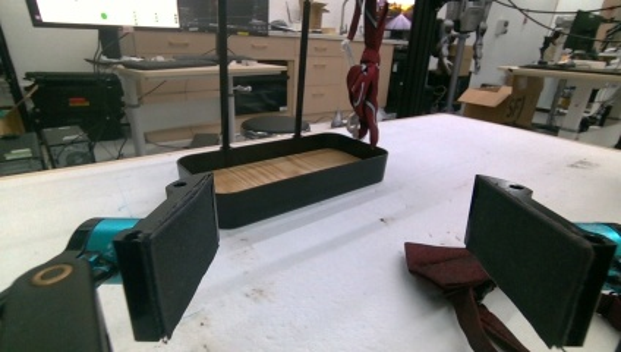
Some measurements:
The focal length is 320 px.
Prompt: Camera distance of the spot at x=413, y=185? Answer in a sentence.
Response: Judging by eye, the spot at x=413, y=185 is 33.5 cm from the camera.

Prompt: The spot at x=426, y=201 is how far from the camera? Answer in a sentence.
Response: The distance from the camera to the spot at x=426, y=201 is 30.1 cm.

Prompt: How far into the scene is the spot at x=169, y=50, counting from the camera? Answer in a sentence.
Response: The spot at x=169, y=50 appears at a camera distance of 223.8 cm.

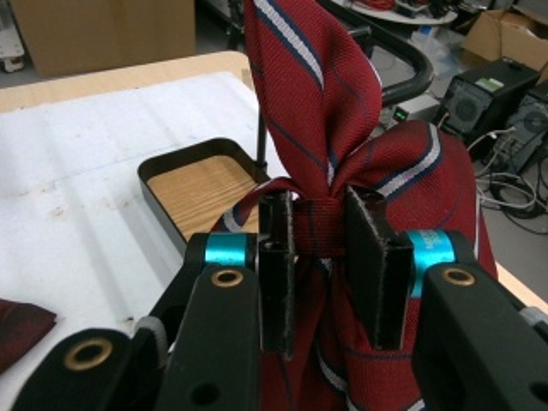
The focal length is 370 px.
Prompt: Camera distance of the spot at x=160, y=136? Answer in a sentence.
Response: Judging by eye, the spot at x=160, y=136 is 41.1 cm from the camera.

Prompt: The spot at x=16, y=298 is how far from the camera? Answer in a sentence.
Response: The distance from the camera to the spot at x=16, y=298 is 26.5 cm.

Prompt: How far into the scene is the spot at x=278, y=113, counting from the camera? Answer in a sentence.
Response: The spot at x=278, y=113 appears at a camera distance of 8.8 cm.

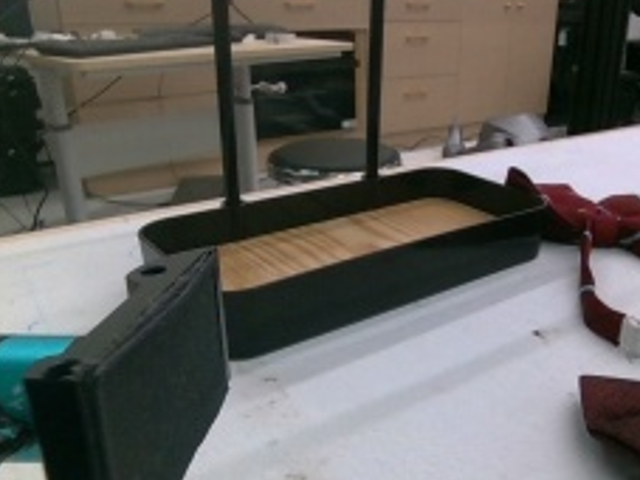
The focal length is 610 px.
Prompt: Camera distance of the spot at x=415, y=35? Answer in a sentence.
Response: Judging by eye, the spot at x=415, y=35 is 300.7 cm from the camera.

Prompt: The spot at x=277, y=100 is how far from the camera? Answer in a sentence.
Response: The distance from the camera to the spot at x=277, y=100 is 291.6 cm.

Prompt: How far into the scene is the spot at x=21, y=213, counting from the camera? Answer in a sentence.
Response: The spot at x=21, y=213 appears at a camera distance of 247.3 cm.

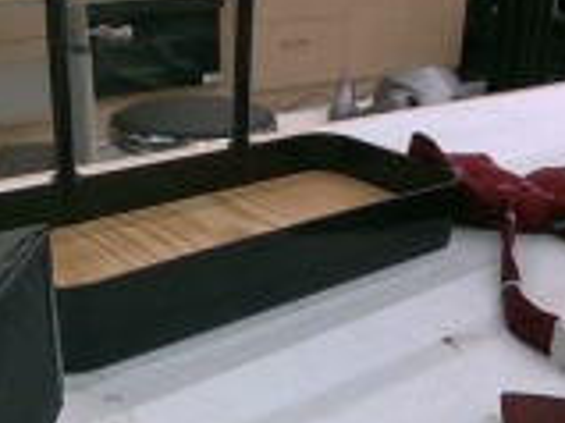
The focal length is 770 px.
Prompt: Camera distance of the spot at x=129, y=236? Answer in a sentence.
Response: Judging by eye, the spot at x=129, y=236 is 32.1 cm from the camera.

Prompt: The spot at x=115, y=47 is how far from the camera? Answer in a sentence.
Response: The distance from the camera to the spot at x=115, y=47 is 285.2 cm.

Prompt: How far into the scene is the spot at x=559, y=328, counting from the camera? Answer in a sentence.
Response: The spot at x=559, y=328 appears at a camera distance of 25.4 cm.

